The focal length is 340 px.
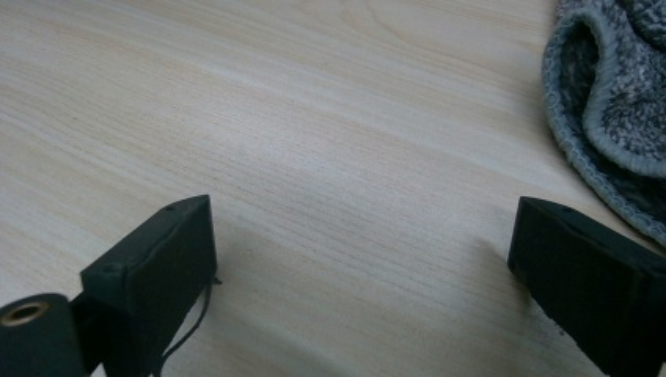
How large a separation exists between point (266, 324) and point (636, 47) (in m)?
0.154

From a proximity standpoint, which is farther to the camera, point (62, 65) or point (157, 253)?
point (62, 65)

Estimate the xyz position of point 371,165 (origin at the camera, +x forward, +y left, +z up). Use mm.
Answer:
(116, -13, 8)

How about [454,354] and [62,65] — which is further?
[62,65]

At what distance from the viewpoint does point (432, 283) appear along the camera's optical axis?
3.82 inches

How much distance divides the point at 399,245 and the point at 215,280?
0.054m

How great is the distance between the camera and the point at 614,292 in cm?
5.9

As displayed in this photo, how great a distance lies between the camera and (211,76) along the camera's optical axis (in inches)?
5.36

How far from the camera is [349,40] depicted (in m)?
0.146

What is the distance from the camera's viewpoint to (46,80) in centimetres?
13.5

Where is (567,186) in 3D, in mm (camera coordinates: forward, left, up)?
(112, -78, 1)

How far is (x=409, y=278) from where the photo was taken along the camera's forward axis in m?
0.098

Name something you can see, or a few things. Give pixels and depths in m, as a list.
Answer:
- cloth [613, 102]: 0.106 m

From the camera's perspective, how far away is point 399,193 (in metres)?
0.111

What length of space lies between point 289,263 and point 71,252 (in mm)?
66

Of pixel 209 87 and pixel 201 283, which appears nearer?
pixel 201 283

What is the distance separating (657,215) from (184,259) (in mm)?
131

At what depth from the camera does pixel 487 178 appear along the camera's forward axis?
0.114 metres
